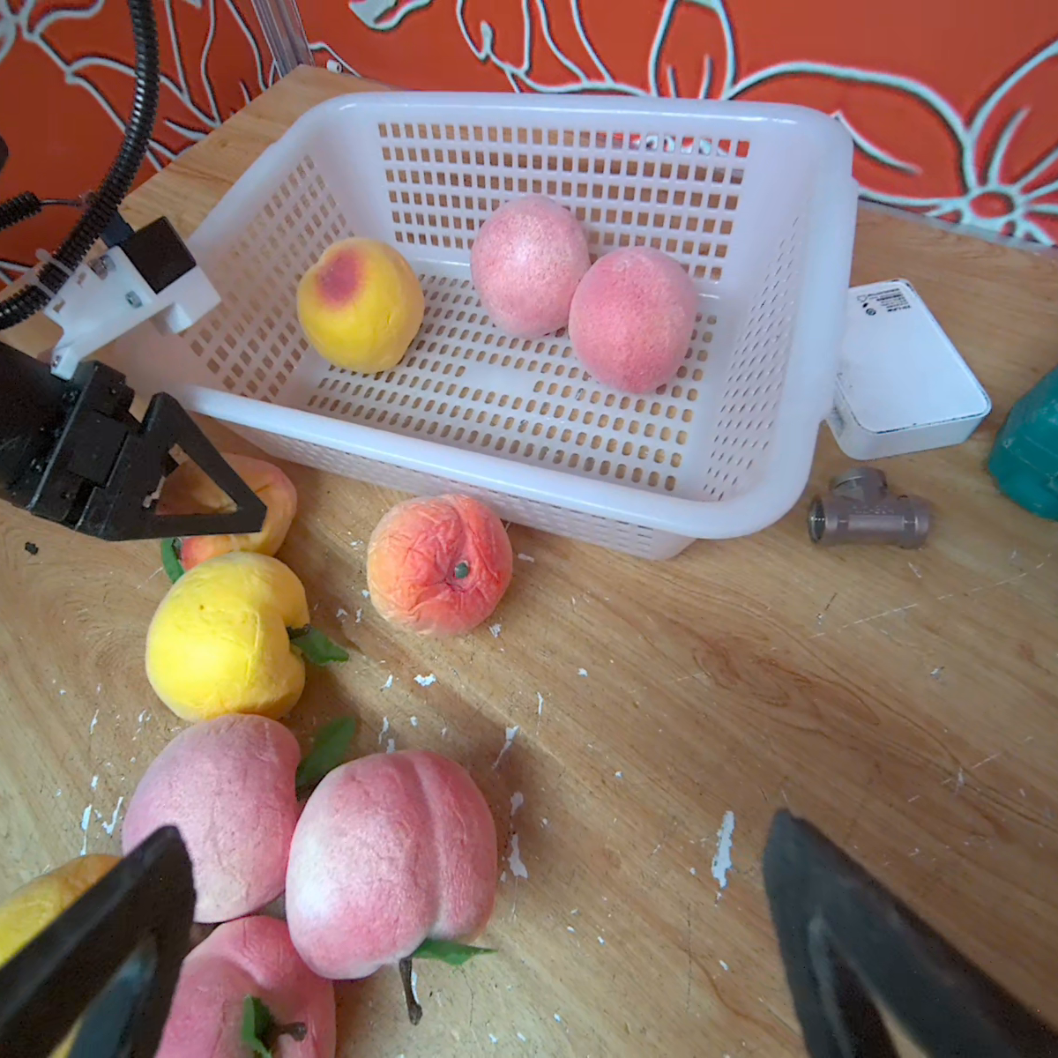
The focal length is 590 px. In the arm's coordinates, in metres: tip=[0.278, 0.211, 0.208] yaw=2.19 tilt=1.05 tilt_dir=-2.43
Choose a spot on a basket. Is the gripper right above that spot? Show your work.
Basket: pixel (566, 108)
Spot straight below the gripper: (552, 907)
Error right in the picture: about 0.039 m
Error up in the picture: about 0.392 m
Picture right, in the arm's axes = (cos(yaw), sin(yaw)) = (cos(2.19), sin(2.19)) = (-0.580, 0.814)
Picture up, in the arm's axes = (-sin(yaw), cos(yaw)) = (-0.814, -0.580)
Move = error right * picture right + error up * picture up = 0.039 * (-0.580, 0.814) + 0.392 * (-0.814, -0.580) = (-0.342, -0.196) m
Target = tip + move = (0.278, 0.211) + (-0.342, -0.196) = (-0.064, 0.015) m
Distance to move = sqrt((-0.342)^2 + (-0.196)^2) = 0.394 m
Lined up (within 0.02 m)? 0.394 >= 0.02, so no
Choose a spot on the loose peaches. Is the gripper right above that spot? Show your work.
Loose peaches: pixel (222, 637)
Spot straight below the gripper: (552, 907)
Error right in the picture: about -0.140 m
Error up in the picture: about 0.096 m
Picture right, in the arm's axes = (cos(yaw), sin(yaw)) = (cos(2.19), sin(2.19)) = (-0.580, 0.814)
Picture up, in the arm's axes = (-sin(yaw), cos(yaw)) = (-0.814, -0.580)
Move = error right * picture right + error up * picture up = -0.140 * (-0.580, 0.814) + 0.096 * (-0.814, -0.580) = (0.003, -0.170) m
Target = tip + move = (0.278, 0.211) + (0.003, -0.170) = (0.281, 0.041) m
Distance to move = sqrt(0.003^2 + (-0.170)^2) = 0.170 m
Lined up (within 0.02 m)? 0.170 >= 0.02, so no
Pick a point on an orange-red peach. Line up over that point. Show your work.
Orange-red peach: pixel (279, 495)
Spot straight below the gripper: (552, 907)
Error right in the picture: about -0.148 m
Error up in the picture: about 0.192 m
Picture right, in the arm's axes = (cos(yaw), sin(yaw)) = (cos(2.19), sin(2.19)) = (-0.580, 0.814)
Picture up, in the arm's axes = (-sin(yaw), cos(yaw)) = (-0.814, -0.580)
Move = error right * picture right + error up * picture up = -0.148 * (-0.580, 0.814) + 0.192 * (-0.814, -0.580) = (-0.070, -0.232) m
Target = tip + move = (0.278, 0.211) + (-0.070, -0.232) = (0.208, -0.021) m
Distance to move = sqrt((-0.070)^2 + (-0.232)^2) = 0.242 m
Lined up before moving (within 0.02 m)? 0.242 >= 0.02, so no
